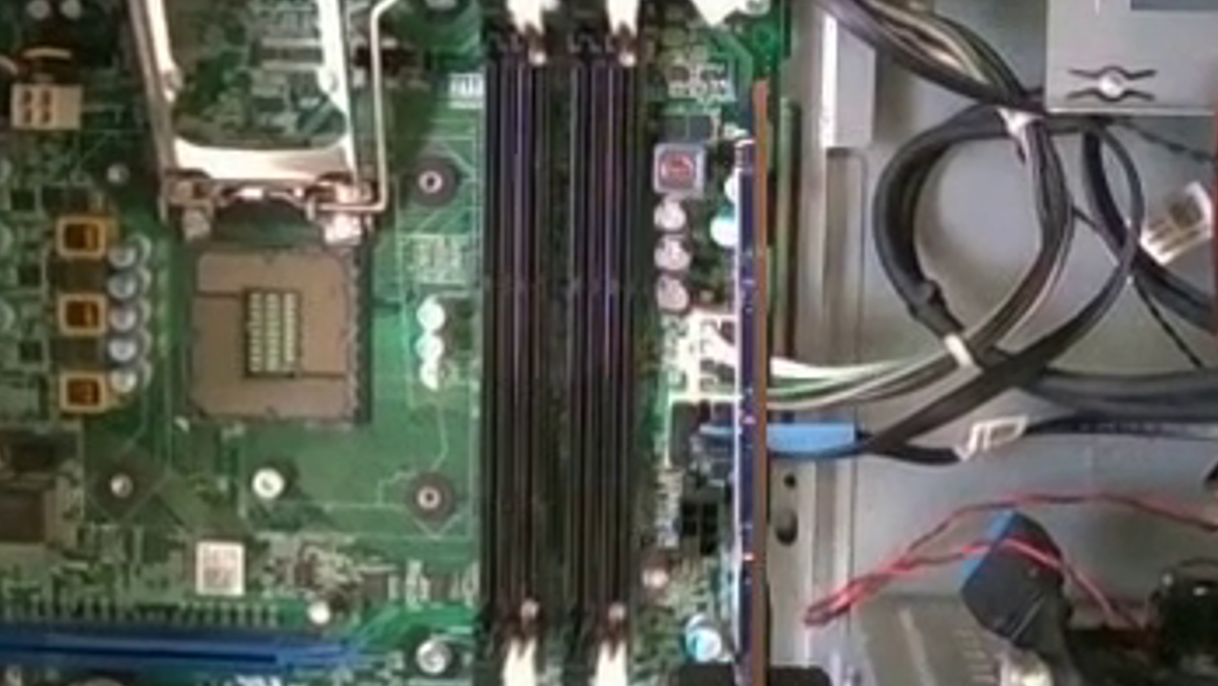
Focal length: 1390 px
If something struck the open processor socket on its right as seen in the photo, would the open processor socket move toward the middle or the edge of the frame? Answer: the edge
If the green motherboard at (x=274, y=481) gets towed away from the middle of the image, which side goes last, right or left? Answer: right
